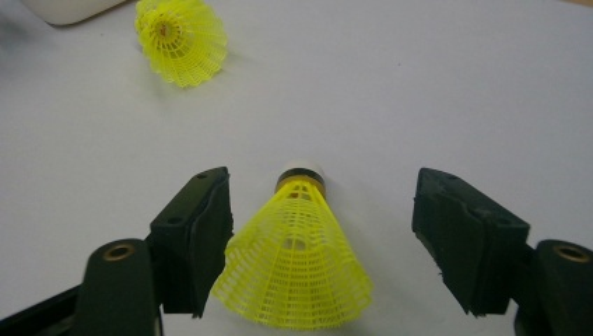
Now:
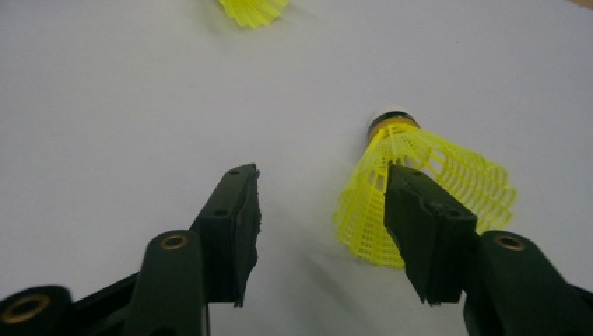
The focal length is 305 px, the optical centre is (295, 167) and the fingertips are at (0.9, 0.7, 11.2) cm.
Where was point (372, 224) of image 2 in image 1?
[276, 286]
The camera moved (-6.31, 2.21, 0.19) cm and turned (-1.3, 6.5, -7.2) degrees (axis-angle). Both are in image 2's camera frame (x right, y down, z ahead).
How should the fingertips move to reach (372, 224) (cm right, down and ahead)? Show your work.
Same point in image 1: (276, 286)
Lens distortion: small
With the camera's turn undone = (276, 286) rotated by (1.3, -6.5, 7.2) degrees = (227, 274)
Disparity in x = 227 − 372 = -145 px
Pixels from centre = 227 − 295 = -68 px
Depth = (focal length × move right − pixels from centre × move ahead) ÷ disparity = (305 × (-6.31) − (-68) × 0.19) ÷ (-145) = (-1924.55 − (-12.92)) ÷ (-145) = -1911.63 ÷ (-145) = 13.2 cm
Right of the camera = (x − centre x) × depth ÷ focal length = (372 − 295) × 13.2 ÷ 305 = 3.3 cm
Down from the camera = (y − centre y) × depth ÷ focal length = (224 − 167) × 13.2 ÷ 305 = 2.5 cm
Offset = (right, down, depth) − fingertips = (3.3, 2.5, 13.2) − (0.9, 0.7, 11.2) = (2.4, 1.8, 2.0) cm
Between the fingers? no
